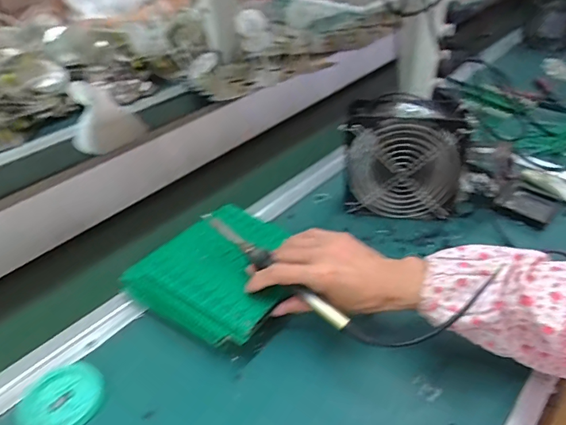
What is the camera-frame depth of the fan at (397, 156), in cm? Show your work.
Edge pixels: (340, 127), (469, 127)
Actual size across the view ≈ 16.8 cm
Size in the image = 469 - 340 = 129 px
Focal length ≈ 410 px
Distance = focal length × actual size / size in the image = 410 × 16.8 / 129 = 53.4 cm
